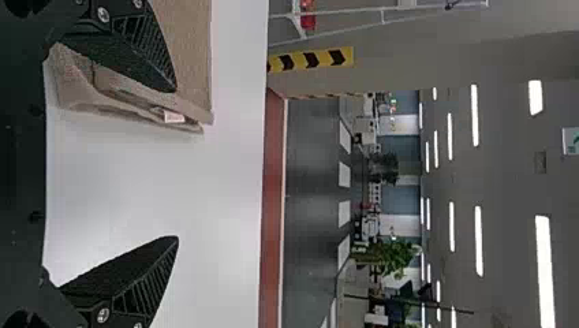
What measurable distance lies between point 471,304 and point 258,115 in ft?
23.767

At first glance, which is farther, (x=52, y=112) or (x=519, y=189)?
(x=519, y=189)

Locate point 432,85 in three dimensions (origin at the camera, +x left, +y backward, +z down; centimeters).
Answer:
(-119.6, -255.3, -67.0)

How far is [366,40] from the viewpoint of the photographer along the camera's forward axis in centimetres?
204.9

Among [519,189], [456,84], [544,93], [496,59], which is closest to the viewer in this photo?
[496,59]

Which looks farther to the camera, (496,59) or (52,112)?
(496,59)

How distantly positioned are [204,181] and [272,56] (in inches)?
80.22

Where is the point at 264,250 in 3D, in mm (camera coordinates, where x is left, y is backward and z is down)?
(274, -2729, 810)

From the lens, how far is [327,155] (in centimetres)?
543.0

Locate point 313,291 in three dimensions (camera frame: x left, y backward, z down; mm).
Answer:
(-285, -4340, 1893)

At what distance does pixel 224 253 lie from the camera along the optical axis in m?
0.437

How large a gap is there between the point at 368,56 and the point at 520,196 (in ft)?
10.671

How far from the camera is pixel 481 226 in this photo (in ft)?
17.877

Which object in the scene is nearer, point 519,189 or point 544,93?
point 544,93

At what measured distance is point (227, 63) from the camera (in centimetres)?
43.8

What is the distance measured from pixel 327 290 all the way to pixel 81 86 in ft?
18.384

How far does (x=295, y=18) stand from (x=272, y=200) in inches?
65.10

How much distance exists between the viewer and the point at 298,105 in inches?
147.01

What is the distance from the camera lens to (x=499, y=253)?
4.605 meters

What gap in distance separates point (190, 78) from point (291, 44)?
200.6 centimetres

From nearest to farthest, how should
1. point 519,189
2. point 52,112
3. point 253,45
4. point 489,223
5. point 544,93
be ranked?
point 52,112, point 253,45, point 544,93, point 519,189, point 489,223

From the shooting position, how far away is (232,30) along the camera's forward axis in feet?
1.488

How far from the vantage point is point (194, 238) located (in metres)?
0.369
